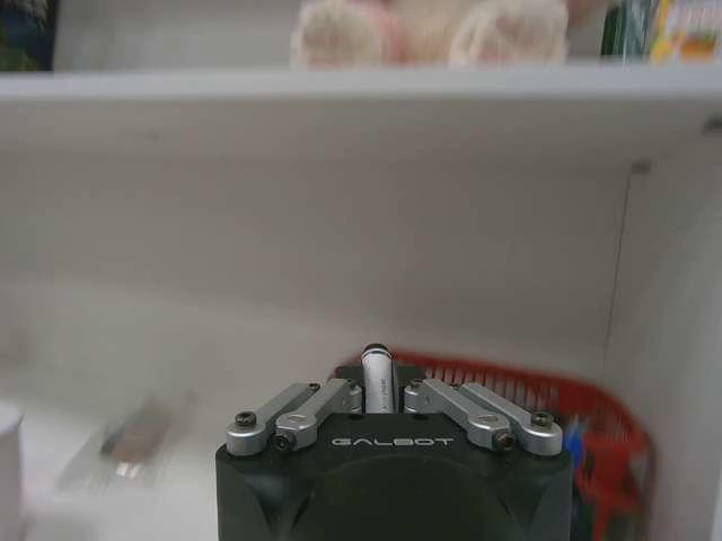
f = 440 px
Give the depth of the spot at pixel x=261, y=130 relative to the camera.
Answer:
386 mm
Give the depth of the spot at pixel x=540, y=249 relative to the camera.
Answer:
467 mm
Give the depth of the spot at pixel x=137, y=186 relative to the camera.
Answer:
610 mm
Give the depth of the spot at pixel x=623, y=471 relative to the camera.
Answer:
306 mm
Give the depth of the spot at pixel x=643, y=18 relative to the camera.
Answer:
309 mm
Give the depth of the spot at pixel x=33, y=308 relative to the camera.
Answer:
678 mm
